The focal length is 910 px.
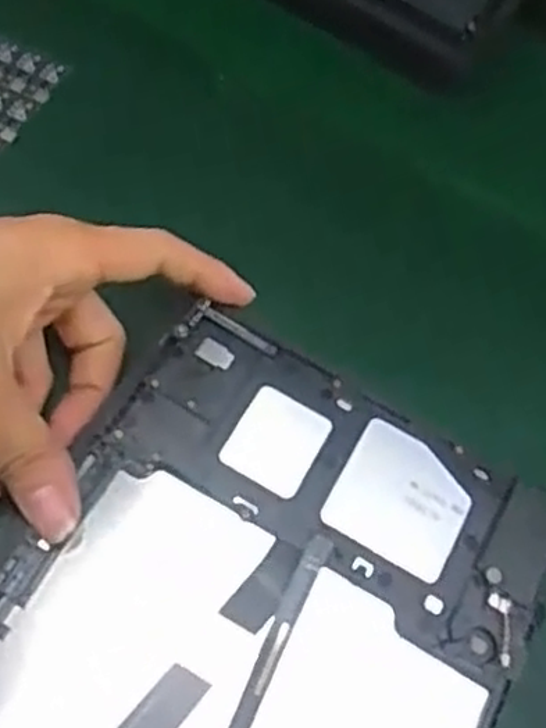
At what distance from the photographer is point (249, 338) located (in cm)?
31.8

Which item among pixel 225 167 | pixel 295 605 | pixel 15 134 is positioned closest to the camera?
pixel 295 605

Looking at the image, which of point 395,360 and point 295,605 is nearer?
point 295,605

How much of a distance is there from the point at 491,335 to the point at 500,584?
154 mm

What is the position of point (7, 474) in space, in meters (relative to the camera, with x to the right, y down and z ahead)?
(-0.080, 0.033, 0.278)

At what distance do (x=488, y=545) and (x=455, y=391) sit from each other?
0.134 metres

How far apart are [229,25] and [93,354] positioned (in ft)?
0.639

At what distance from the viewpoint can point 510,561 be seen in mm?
293

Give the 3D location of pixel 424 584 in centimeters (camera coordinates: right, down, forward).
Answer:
(4.7, 6.8, 29.0)

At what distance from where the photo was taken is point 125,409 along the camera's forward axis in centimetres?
30.1

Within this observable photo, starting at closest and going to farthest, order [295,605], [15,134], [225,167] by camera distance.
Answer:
[295,605] < [15,134] < [225,167]

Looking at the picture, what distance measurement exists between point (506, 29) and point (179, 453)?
25.3 cm

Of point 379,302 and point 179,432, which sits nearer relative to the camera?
point 179,432

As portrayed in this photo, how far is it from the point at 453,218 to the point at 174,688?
0.242 metres

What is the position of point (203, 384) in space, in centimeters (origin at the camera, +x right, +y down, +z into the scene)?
(-2.3, 0.7, 30.8)

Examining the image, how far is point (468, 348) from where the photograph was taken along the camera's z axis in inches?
16.46

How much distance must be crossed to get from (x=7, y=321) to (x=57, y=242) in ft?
0.098

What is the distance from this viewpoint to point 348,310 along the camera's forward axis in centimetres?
42.1

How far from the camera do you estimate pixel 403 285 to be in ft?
1.383

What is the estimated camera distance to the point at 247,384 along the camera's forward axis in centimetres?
31.1

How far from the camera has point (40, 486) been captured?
0.910 ft

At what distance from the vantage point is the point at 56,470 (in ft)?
0.920

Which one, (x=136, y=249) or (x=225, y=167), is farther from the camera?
(x=225, y=167)
